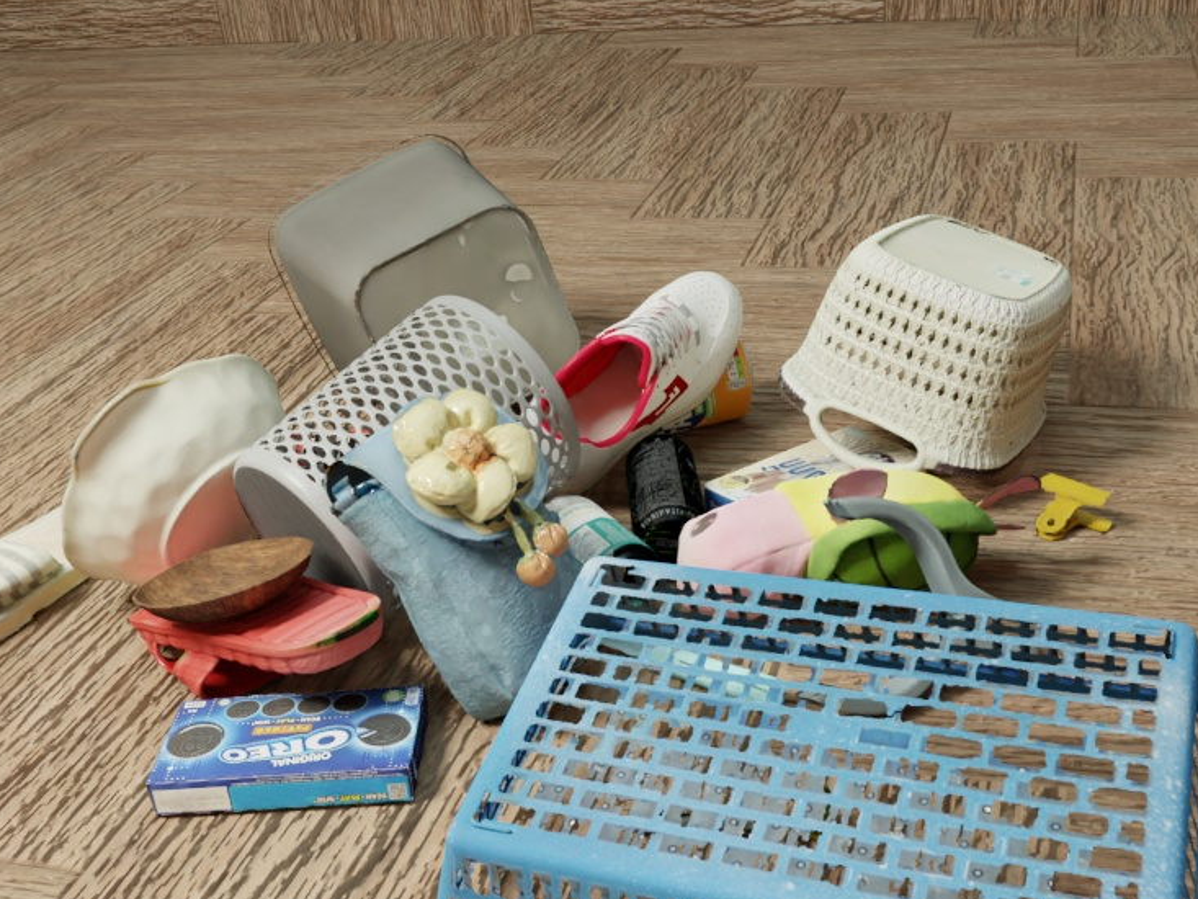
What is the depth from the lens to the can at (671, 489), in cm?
107.0
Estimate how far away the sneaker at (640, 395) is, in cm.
112.1
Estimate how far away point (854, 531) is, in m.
0.917
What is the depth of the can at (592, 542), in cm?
101.2
